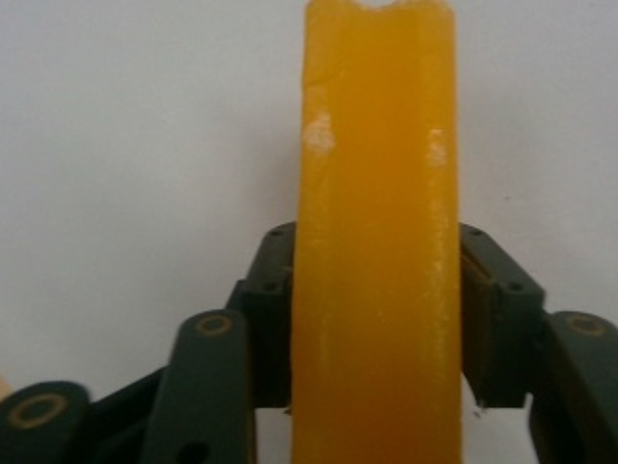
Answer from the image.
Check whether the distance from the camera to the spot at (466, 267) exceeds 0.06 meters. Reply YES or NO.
YES
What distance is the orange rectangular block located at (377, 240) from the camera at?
0.075 meters
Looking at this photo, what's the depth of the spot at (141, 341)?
0.141 meters
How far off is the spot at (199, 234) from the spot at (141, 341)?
0.039 meters
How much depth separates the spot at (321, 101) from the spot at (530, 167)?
0.058 meters
